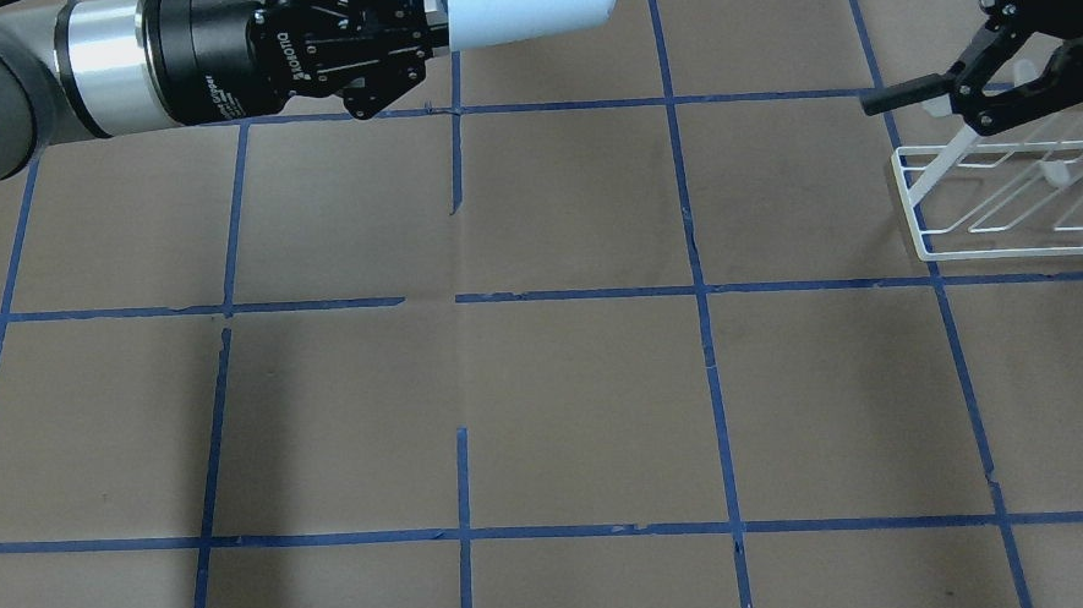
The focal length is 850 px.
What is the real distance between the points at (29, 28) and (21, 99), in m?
0.051
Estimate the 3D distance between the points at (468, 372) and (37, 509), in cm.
43.2
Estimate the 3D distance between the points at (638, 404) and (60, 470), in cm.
56.5
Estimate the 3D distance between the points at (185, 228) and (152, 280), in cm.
7.1
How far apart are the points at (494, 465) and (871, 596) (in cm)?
34.6
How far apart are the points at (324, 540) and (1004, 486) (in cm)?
62.1
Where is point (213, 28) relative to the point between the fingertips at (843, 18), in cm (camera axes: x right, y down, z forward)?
-32.3, 0.0, 1.6
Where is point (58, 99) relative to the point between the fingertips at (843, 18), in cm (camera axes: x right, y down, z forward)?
-41.0, 3.4, 2.9
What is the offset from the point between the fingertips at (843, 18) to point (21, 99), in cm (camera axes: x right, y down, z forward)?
-41.6, 4.1, 0.1
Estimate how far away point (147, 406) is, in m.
0.853
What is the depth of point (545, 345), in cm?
86.1
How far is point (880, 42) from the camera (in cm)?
98.7
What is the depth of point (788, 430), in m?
0.807
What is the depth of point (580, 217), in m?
0.916
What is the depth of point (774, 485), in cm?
78.9
